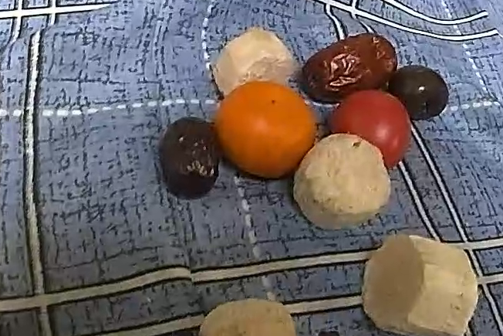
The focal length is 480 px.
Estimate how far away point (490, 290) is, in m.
0.164
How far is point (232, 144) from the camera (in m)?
0.150
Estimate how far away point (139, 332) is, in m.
0.127
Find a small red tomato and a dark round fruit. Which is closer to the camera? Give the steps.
Small red tomato: at (376, 117), depth ≈ 16.0 cm
Dark round fruit: at (419, 86), depth ≈ 18.9 cm
Depths: 16.0 < 18.9
Closer to the camera: small red tomato
